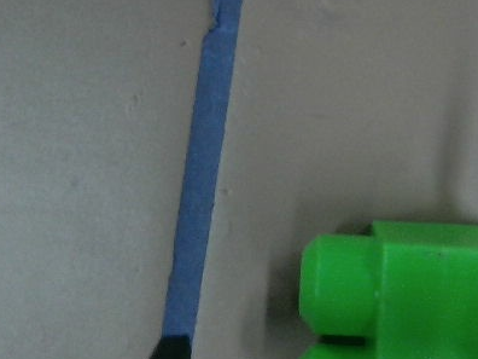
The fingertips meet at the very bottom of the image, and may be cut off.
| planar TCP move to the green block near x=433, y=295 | right by 1.7 centimeters, up by 2.2 centimeters |
